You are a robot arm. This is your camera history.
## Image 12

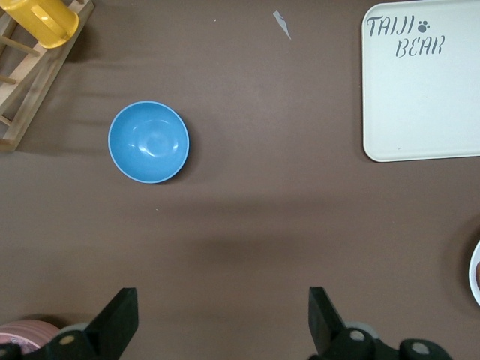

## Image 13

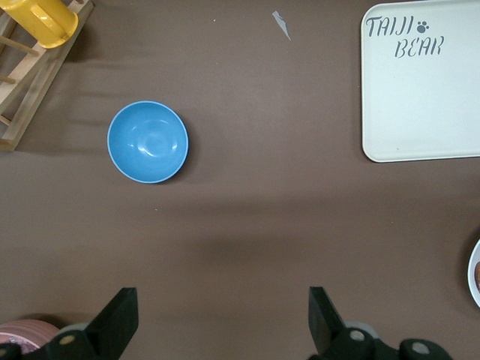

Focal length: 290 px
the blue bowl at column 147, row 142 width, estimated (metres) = 0.136
